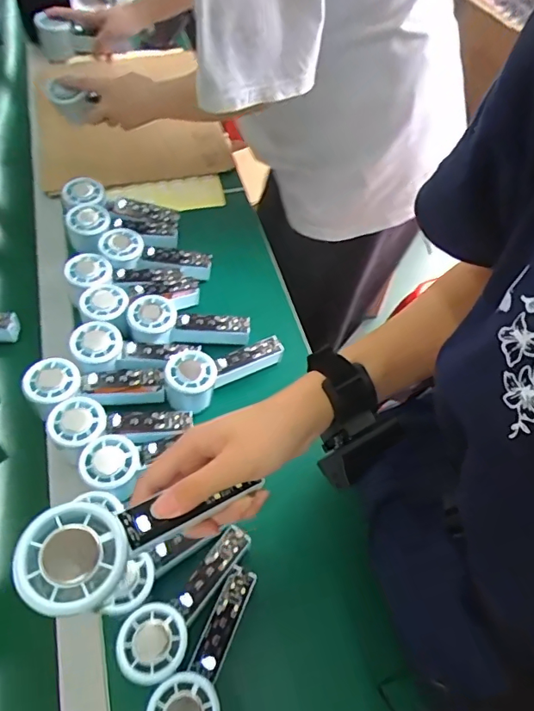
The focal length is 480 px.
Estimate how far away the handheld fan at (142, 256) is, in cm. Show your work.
Edge pixels: (97, 245), (211, 260)
Actual span ≈ 15.8 cm
Apparent span = √((211 - 97)² + (260 - 245)²) = 115 px
Distance from the camera = focal length × actual span / apparent span = 480 × 15.8 / 115 = 65.9 cm
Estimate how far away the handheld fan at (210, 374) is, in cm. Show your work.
Edge pixels: (163, 379), (281, 359)
Actual span ≈ 14.3 cm
Apparent span = √((281 - 163)² + (379 - 359)²) = 120 px
Distance from the camera = focal length × actual span / apparent span = 480 × 14.3 / 120 = 57.2 cm
